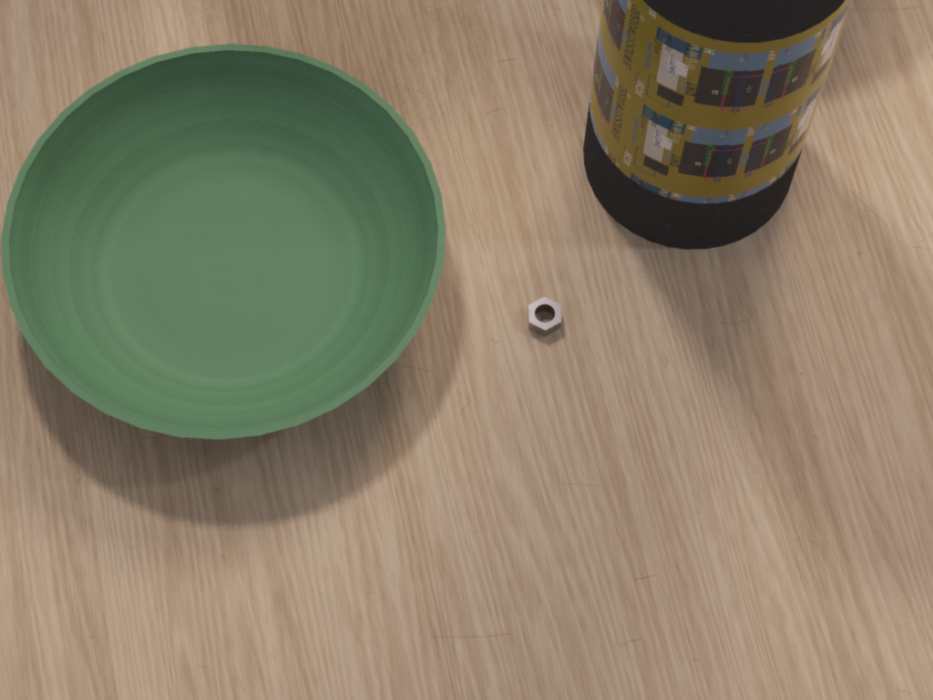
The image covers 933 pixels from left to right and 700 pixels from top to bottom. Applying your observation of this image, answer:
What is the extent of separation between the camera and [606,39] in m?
0.743

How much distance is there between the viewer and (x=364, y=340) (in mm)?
791

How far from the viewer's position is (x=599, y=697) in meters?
0.750

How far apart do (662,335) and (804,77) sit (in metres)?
0.135

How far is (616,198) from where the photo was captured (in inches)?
32.14

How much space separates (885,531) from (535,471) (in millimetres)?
136

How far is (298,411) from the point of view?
0.766 m

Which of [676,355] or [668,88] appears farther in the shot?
[676,355]

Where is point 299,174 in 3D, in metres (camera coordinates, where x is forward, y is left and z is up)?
(0.832, 0.069, 0.072)

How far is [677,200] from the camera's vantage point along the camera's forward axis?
79.0 cm

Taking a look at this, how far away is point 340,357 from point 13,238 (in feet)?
0.443

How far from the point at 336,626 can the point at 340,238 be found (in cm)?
16.1

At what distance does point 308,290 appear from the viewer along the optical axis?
2.665 ft

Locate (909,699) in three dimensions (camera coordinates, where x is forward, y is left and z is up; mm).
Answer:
(752, -164, -130)

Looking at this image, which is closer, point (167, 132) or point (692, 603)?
point (692, 603)

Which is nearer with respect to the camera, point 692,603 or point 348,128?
point 692,603

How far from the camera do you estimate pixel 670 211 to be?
80.0 centimetres
